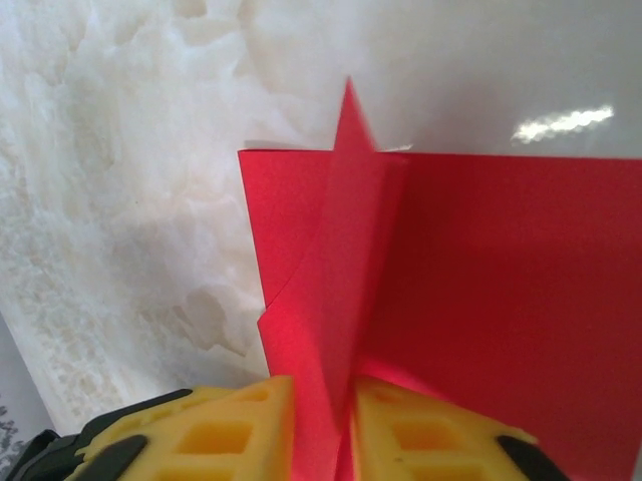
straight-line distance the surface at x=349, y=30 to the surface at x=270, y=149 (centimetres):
3.6
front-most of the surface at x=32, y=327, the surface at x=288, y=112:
surface at x=288, y=112
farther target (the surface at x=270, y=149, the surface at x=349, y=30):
surface at x=270, y=149
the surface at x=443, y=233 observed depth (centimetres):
7.7
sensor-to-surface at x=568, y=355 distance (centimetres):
7.0
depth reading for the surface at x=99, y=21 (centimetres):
13.1
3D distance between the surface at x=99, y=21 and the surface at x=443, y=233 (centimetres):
13.4
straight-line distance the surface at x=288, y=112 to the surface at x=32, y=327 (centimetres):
42.0
